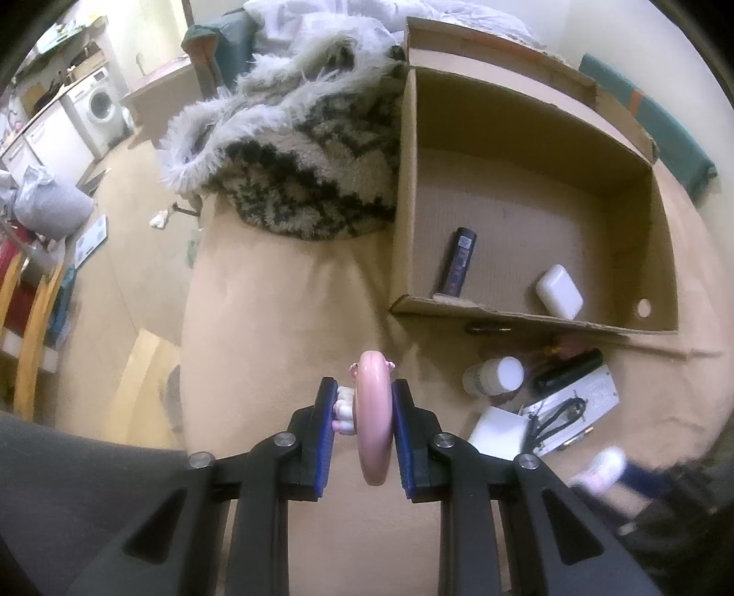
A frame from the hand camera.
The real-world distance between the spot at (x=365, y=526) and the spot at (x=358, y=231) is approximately 25 cm.
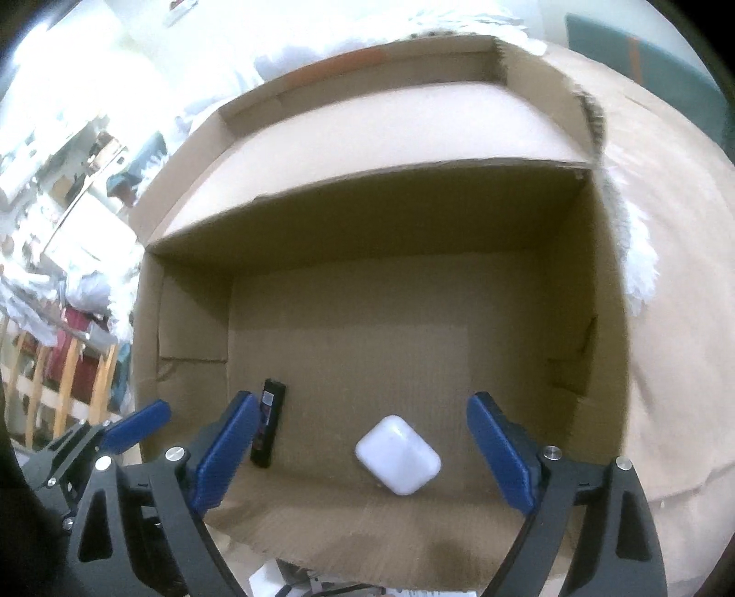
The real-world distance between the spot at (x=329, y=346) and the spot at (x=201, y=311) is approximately 10 cm.
